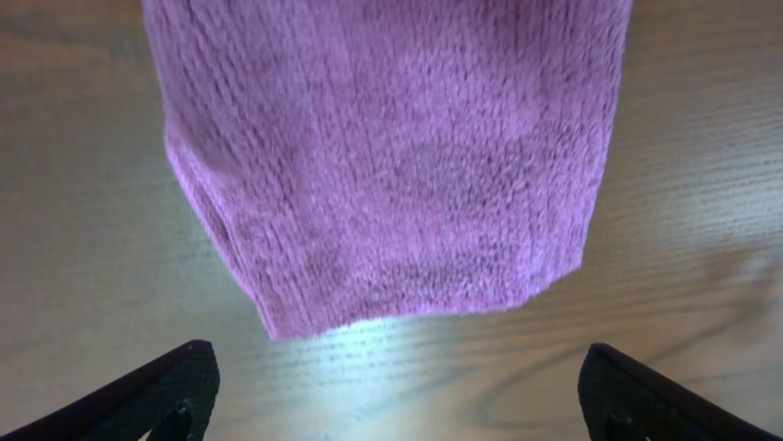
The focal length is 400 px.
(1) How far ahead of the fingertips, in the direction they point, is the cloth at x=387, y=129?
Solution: Something like 0.06 metres.
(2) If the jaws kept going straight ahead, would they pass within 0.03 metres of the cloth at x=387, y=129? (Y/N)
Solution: N
